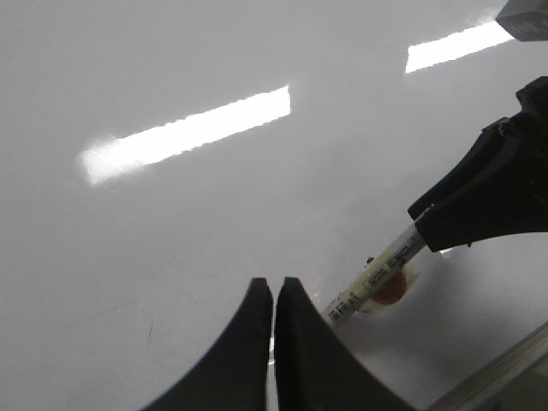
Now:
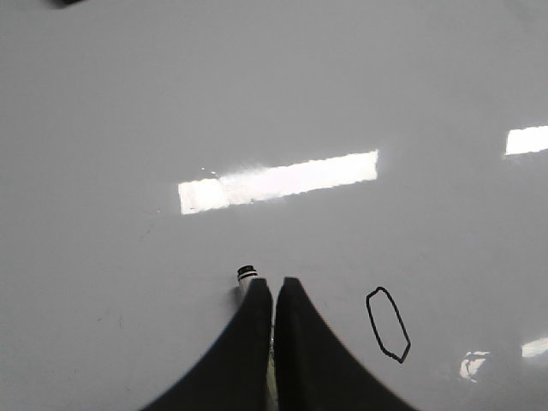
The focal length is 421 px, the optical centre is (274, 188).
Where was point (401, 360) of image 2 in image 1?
hidden
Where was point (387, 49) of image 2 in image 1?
out of view
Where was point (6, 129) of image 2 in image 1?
out of view
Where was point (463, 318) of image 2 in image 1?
hidden
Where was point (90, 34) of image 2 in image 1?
out of view
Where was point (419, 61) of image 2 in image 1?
out of view
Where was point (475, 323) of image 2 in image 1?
hidden
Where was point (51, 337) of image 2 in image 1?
out of view
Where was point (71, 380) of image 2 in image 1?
out of view
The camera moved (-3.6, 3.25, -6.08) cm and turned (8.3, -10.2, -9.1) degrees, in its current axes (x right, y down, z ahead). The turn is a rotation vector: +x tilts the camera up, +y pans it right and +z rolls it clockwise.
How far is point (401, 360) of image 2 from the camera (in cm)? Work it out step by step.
Same point in image 1: hidden, so can't triangulate
Estimated depth: about 32.8 cm
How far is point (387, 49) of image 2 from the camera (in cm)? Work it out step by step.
Same point in image 1: out of view, so can't triangulate
Estimated depth: about 48.8 cm
